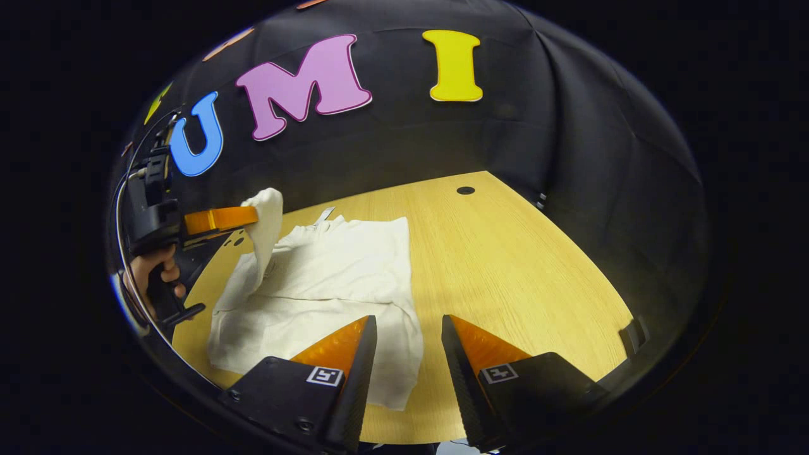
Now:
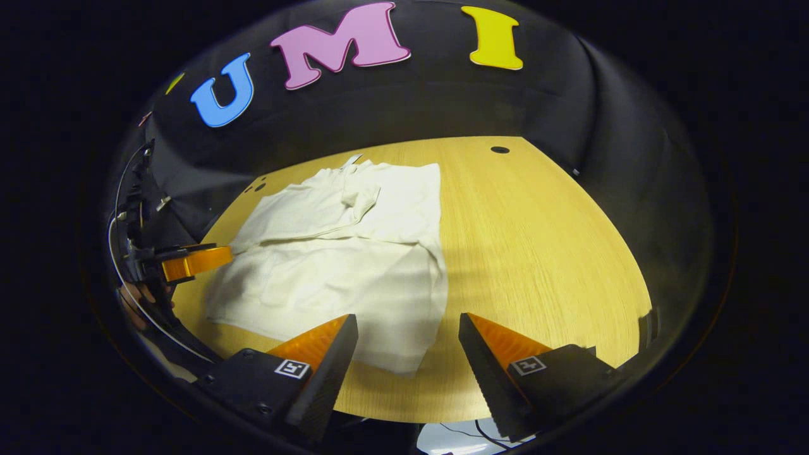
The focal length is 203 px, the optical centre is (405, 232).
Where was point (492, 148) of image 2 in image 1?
[457, 189]
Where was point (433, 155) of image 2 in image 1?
[402, 205]
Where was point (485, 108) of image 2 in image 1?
[447, 148]
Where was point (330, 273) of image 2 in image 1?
[318, 333]
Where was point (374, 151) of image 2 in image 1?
[345, 204]
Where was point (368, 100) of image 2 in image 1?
[333, 152]
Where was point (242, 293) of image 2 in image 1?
[241, 348]
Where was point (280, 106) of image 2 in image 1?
[251, 158]
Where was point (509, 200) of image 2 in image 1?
[475, 246]
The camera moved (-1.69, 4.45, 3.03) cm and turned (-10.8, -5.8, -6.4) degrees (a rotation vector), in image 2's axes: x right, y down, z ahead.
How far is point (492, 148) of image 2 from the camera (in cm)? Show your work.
Match in image 1: (457, 189)
Lens distortion: too large to triangulate
Estimated depth: about 52.4 cm
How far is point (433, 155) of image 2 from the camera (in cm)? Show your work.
Match in image 1: (402, 205)
Lens distortion: too large to triangulate
Estimated depth: about 52.6 cm
